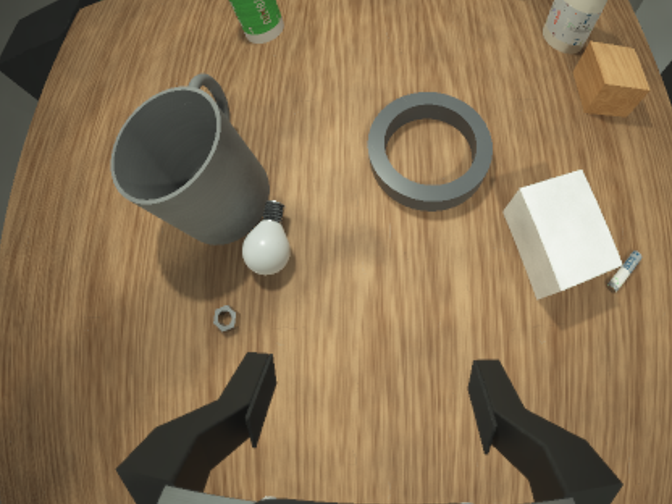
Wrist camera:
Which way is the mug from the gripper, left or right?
left
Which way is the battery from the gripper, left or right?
right
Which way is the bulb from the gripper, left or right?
left
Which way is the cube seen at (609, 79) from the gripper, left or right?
right
